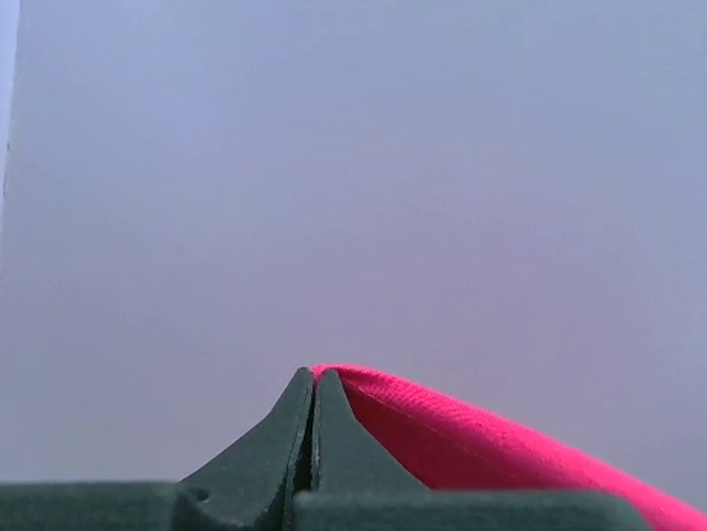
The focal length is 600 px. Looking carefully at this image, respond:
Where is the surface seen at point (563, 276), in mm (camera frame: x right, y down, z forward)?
(247, 14, 704)

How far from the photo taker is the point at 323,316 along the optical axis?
69.2cm

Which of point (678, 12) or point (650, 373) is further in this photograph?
point (650, 373)

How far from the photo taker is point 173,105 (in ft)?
1.954

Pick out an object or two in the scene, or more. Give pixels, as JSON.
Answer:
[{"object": "pink cloth", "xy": [519, 461]}]

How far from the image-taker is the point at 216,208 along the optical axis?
636mm

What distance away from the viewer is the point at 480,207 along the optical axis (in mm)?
664

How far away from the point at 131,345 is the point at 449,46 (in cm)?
47.8

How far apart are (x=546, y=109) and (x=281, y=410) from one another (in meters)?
0.598

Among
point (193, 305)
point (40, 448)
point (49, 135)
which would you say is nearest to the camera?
point (49, 135)

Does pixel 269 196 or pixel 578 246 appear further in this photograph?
pixel 578 246

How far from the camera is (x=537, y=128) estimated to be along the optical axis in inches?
25.25

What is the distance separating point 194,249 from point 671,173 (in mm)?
537

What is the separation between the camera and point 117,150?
60.7 centimetres

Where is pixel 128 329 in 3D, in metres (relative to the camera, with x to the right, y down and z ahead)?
(-0.261, 0.075, 0.678)

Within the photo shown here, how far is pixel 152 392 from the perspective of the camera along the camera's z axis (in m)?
0.713

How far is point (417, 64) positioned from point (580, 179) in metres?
0.222

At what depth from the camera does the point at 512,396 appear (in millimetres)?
755
